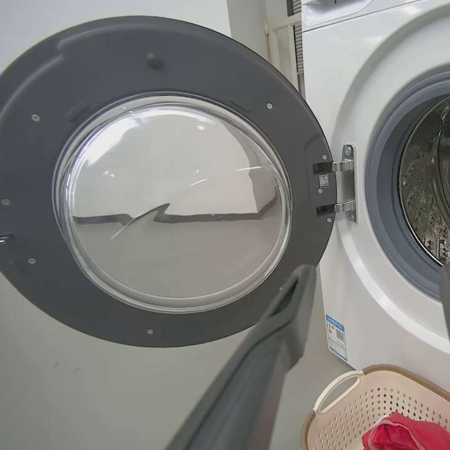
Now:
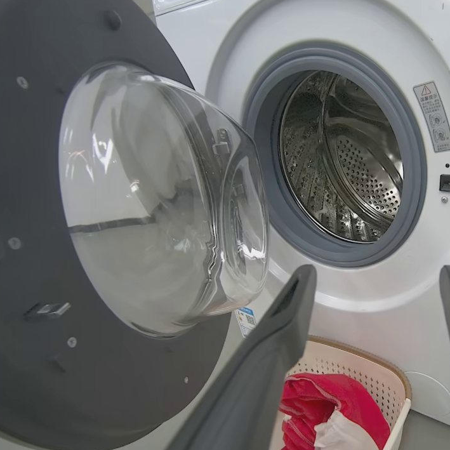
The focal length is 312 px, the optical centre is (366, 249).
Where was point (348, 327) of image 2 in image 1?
[448, 371]
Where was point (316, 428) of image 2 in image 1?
out of view
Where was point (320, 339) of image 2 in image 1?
[412, 375]
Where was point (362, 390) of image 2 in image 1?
out of view
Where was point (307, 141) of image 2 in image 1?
[420, 160]
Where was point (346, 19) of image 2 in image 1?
out of view
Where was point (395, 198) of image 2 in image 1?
out of view
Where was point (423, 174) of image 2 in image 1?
out of view
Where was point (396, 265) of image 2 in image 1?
out of view
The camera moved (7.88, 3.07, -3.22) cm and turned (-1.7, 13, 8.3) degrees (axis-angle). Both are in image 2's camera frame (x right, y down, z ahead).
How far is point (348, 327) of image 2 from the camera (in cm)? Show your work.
In image 1: (448, 371)
Lens distortion: small
Corrected for the turn = (448, 371) rotated by (1.7, -13, -8.3) degrees = (390, 349)
Parallax in x = 390 - 348 = 42 px
Pixels from centre = 390 - 366 = 24 px
Depth = (focal length * move right - pixels from centre * move ahead) / parallax = (312 * 7.88 - 24 * (-3.22)) / 42 = (2458.56 - (-77.28)) / 42 = 2535.84 / 42 = 60.4 cm
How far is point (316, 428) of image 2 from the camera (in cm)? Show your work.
In image 1: out of view, so can't triangulate
Depth by eye ≈ 50.5 cm
